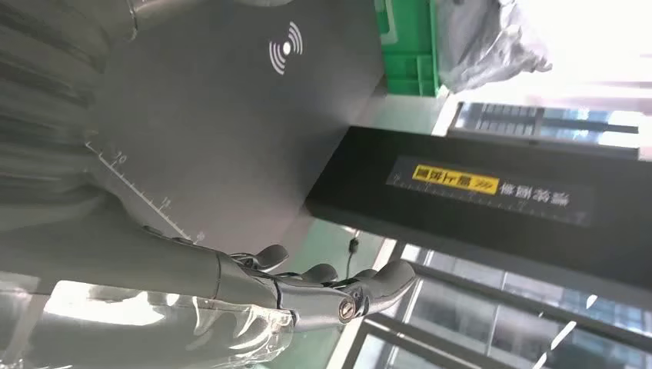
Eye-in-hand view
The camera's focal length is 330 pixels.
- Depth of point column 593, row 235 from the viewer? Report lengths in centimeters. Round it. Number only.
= 30
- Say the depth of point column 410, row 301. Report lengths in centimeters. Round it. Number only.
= 277
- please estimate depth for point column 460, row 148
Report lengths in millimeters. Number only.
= 409
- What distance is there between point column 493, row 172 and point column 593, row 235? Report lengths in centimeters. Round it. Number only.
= 11
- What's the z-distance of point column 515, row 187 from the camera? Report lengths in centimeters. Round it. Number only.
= 36
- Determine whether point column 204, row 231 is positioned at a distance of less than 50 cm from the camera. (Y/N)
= Y
